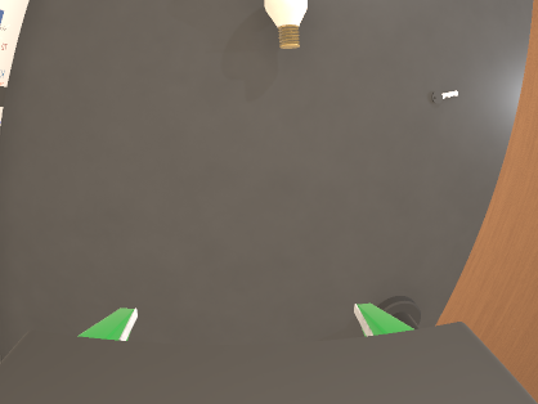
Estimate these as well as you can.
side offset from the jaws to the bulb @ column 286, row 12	right: 0.050 m
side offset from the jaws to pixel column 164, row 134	left: 0.104 m
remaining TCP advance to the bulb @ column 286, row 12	0.280 m
